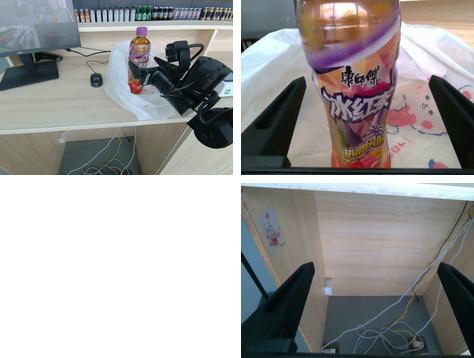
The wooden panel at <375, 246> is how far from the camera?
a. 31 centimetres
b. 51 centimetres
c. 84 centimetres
c

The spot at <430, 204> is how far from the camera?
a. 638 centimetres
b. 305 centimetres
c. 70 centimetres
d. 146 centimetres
c

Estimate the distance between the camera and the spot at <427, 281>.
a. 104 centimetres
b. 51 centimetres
a

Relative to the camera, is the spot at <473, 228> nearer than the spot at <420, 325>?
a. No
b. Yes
b

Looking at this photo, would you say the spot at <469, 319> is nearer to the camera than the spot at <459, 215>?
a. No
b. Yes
b

